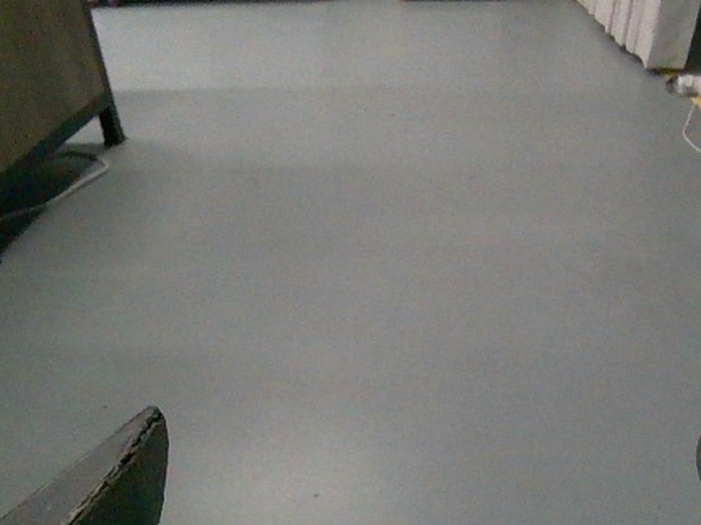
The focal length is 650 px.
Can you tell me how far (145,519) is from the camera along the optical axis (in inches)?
3.52

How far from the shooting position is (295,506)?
71.7 cm

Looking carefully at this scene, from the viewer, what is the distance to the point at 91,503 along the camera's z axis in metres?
0.08

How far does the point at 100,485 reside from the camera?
0.08 m
